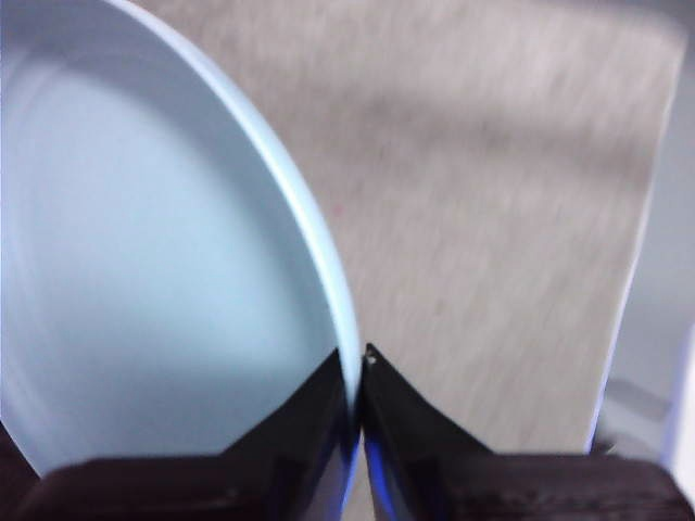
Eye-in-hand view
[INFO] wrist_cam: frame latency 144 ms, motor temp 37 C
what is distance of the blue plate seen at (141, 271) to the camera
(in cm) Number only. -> 16.3
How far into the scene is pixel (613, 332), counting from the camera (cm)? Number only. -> 37.0
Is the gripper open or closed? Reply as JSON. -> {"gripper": "closed"}
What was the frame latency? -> 144 ms
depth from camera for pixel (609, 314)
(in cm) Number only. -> 37.9
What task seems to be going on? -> The gripper seems to be picking up or moving a light blue plate.
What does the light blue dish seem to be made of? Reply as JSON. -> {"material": "plastic"}
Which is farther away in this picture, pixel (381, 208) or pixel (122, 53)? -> pixel (381, 208)
